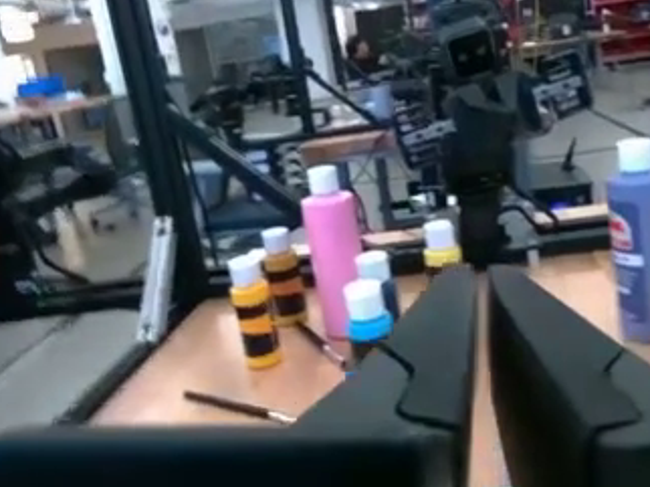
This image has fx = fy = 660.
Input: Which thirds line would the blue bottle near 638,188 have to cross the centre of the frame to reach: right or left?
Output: Left.
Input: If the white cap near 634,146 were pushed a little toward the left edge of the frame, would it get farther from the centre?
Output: No.
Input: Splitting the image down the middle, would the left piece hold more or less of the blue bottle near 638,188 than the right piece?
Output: Less.
